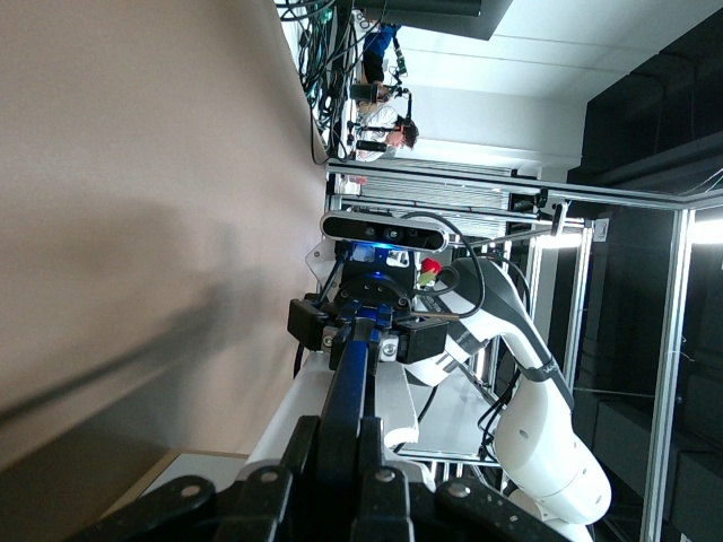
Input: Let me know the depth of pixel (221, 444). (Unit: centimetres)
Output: 57.4
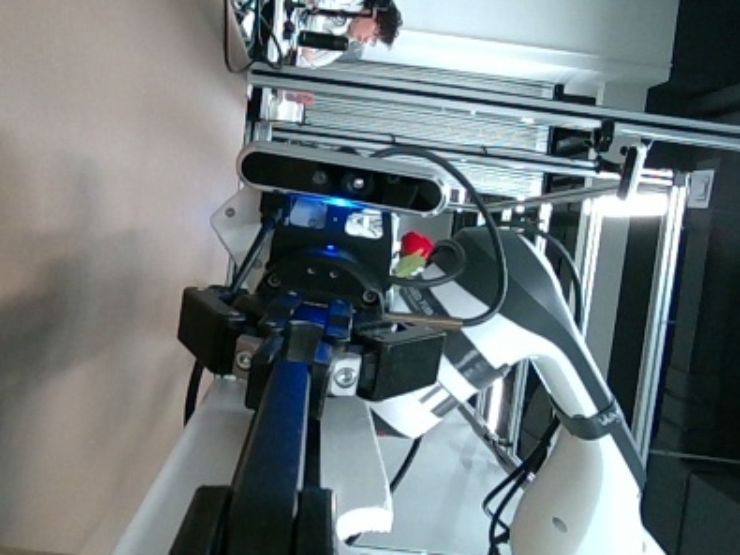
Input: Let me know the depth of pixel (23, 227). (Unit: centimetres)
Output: 40.3
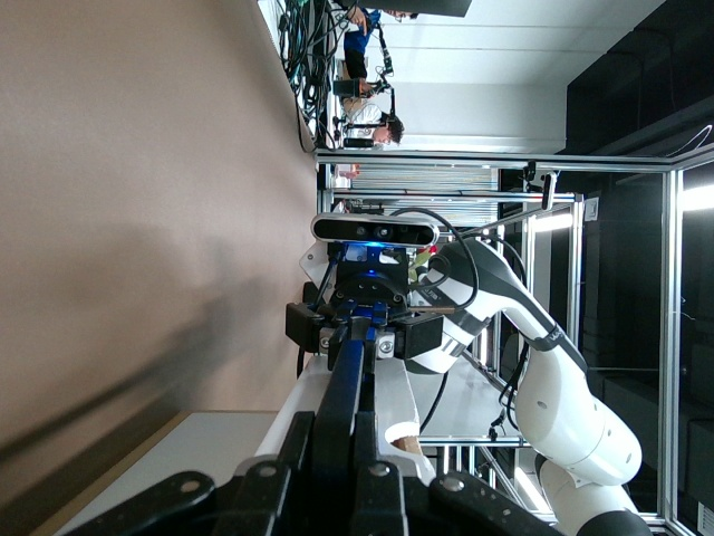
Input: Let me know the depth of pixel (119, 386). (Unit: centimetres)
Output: 30.7
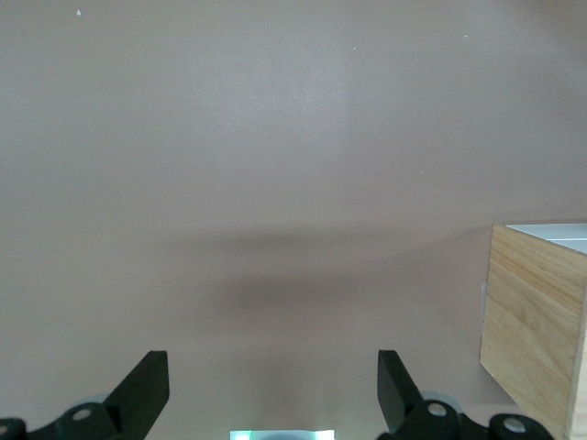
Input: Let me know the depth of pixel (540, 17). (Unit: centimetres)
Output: 52.0
